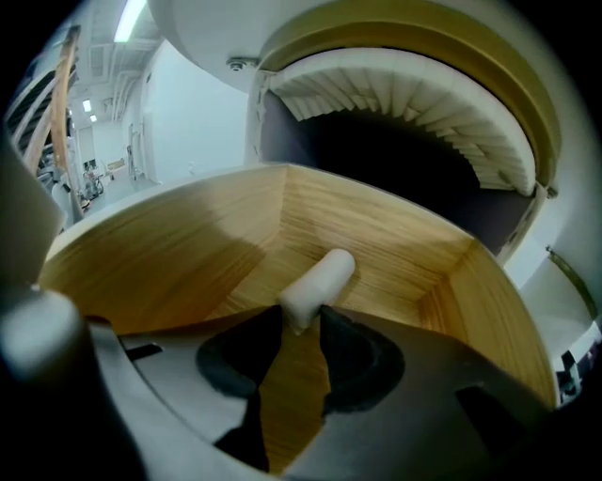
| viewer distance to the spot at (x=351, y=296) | 5.3 in |
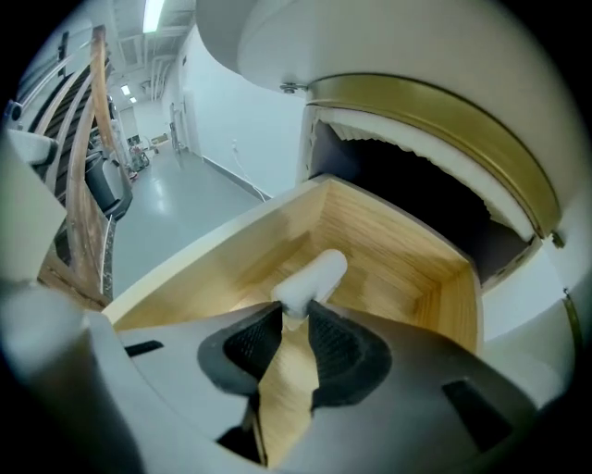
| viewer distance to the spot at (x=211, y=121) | 46.3 in |
